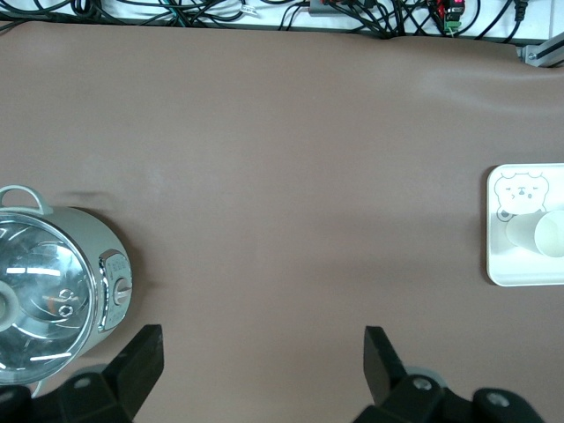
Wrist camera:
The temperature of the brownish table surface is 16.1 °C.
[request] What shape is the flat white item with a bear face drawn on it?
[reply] It is a rectangle with rounded corners.
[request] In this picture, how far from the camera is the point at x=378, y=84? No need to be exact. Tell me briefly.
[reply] Maybe 0.60 m.
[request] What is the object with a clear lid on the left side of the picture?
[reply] Pot
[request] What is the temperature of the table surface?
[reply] 16.1 °C
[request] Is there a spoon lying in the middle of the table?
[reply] No, the middle of the table is empty.
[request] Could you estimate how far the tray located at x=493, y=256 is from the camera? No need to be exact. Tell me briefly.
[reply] About 0.62 m from the camera.
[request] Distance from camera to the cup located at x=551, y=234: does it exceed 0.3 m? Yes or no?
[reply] Yes.
